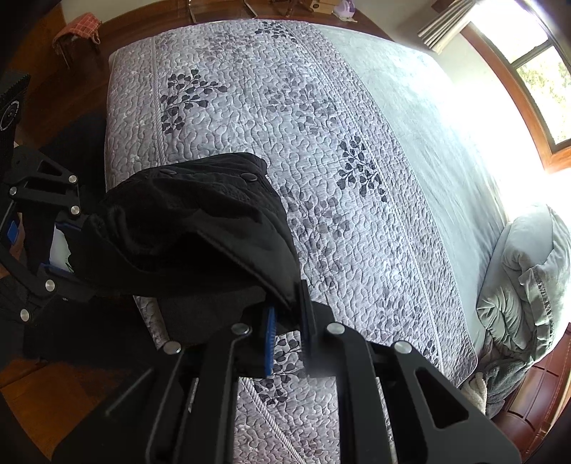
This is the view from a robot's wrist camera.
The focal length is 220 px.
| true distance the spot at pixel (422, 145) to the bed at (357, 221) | 46.4 centimeters |
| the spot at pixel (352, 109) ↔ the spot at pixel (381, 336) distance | 61.0 centimeters |
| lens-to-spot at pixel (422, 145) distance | 62.7 centimeters |
